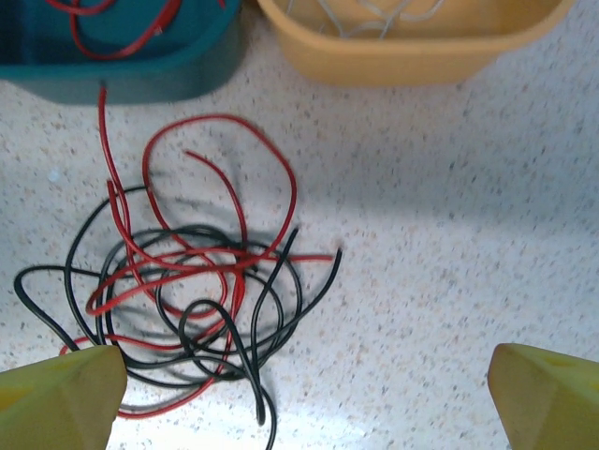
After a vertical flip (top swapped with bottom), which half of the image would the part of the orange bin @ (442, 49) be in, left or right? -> right
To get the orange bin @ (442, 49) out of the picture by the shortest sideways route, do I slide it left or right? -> right
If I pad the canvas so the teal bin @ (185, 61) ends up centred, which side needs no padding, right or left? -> right
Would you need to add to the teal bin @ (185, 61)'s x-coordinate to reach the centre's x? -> yes
